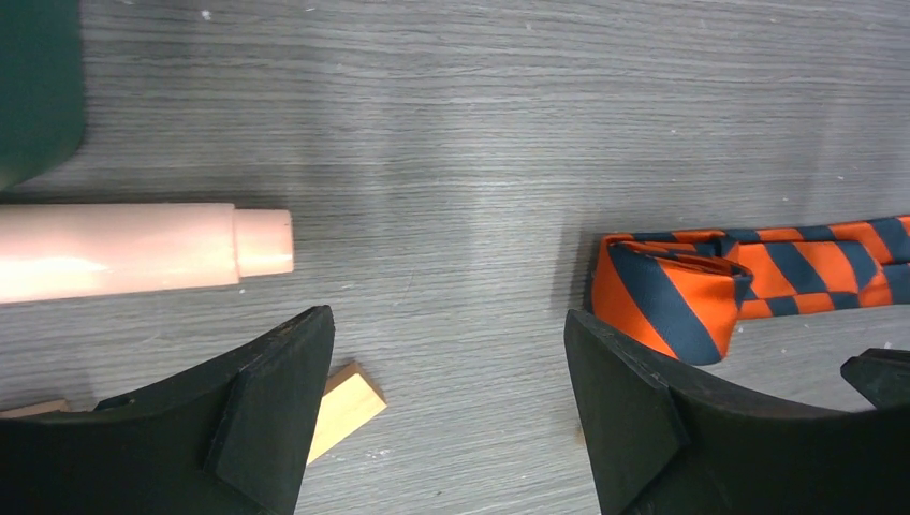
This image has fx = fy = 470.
To make space for a caption beside the wooden block at (352, 405), away from the peach cylinder at (81, 249), should the image be padded on the left or right edge?

right

For the wooden block at (352, 405) to have a smaller x coordinate than the peach cylinder at (81, 249), which way must the x-axis increase across the image: left or right?

left

